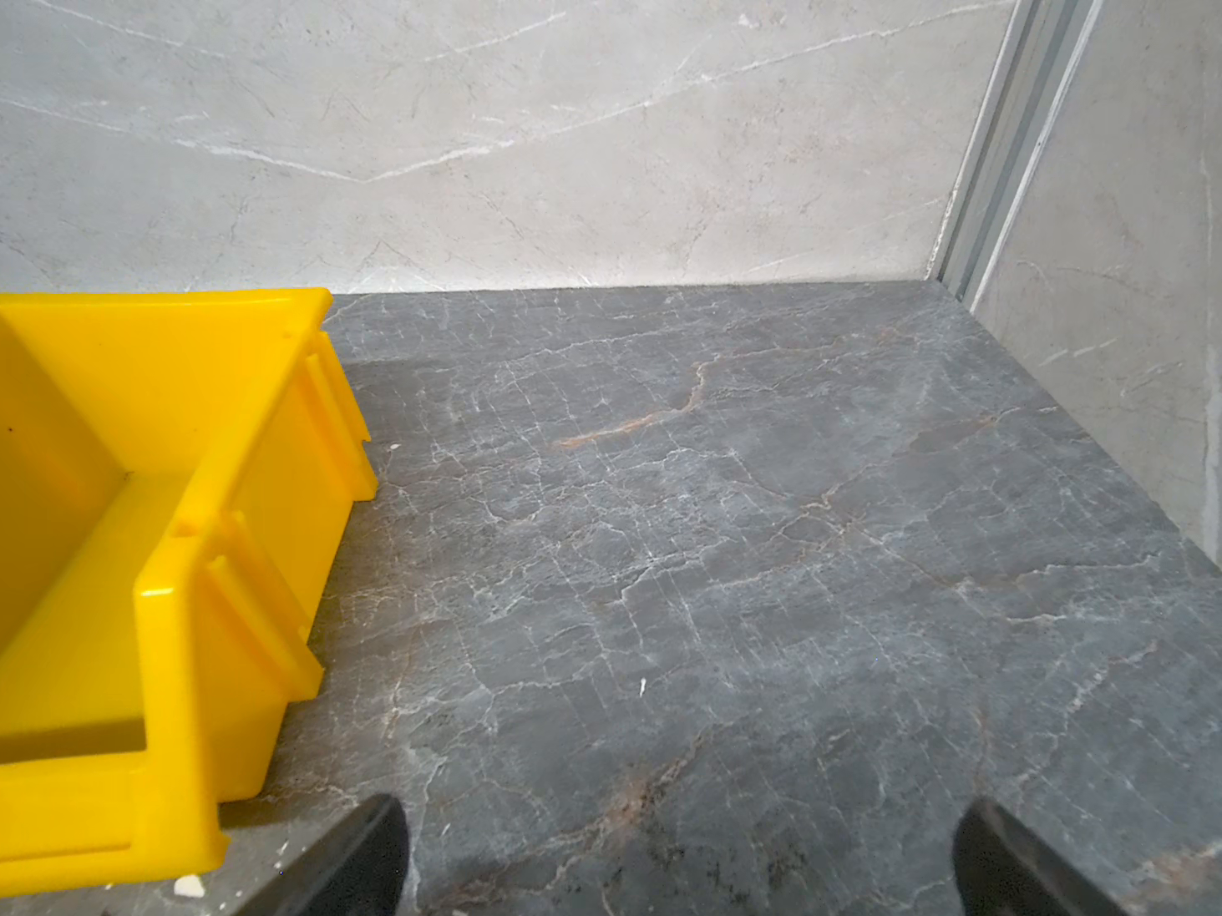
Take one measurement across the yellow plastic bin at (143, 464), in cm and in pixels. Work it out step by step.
True size ≈ 18.5 cm
Edge pixels: (147, 296), (147, 879)
Size in the image = 879 - 296 = 583 px
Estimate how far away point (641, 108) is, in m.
0.364
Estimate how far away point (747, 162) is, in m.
0.392
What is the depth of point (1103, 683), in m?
0.207
